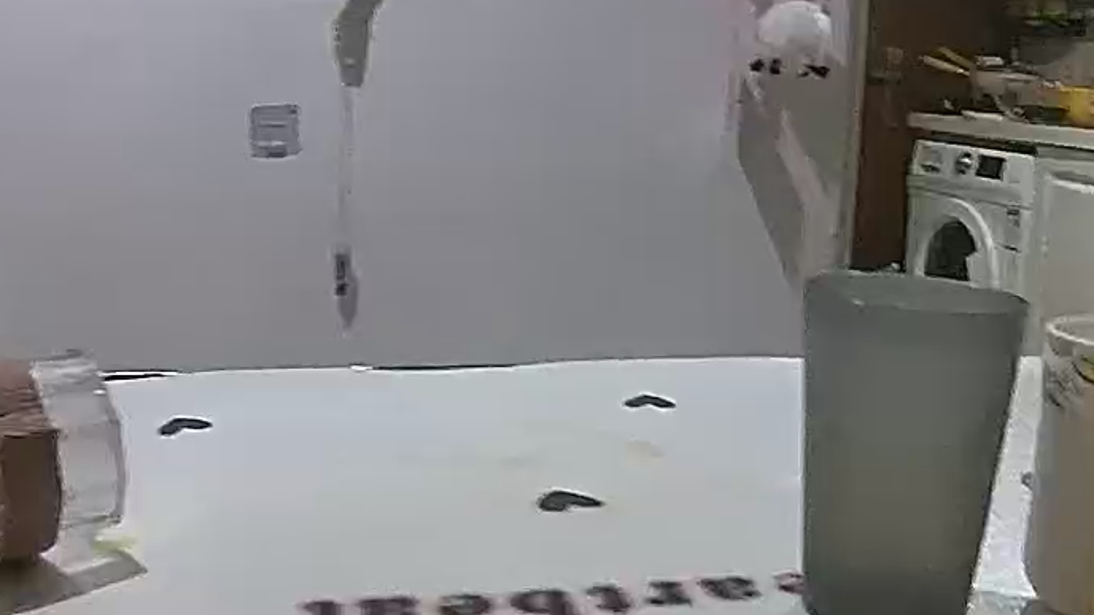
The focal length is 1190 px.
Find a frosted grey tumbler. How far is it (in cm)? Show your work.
Position in the image: (910, 366)
Edge pixels: (805, 447), (995, 467)
Apparent span = √((995 − 805)² + (467 − 447)²) = 191 px
Actual span ≈ 6.3 cm
Distance = focal length × actual span ÷ apparent span = 1190 × 6.3 ÷ 191 = 39.3 cm
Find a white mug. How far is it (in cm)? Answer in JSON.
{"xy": [1086, 351], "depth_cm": 37.8}
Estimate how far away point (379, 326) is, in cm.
128.0
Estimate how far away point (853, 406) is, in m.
0.372
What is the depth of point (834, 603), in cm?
39.7
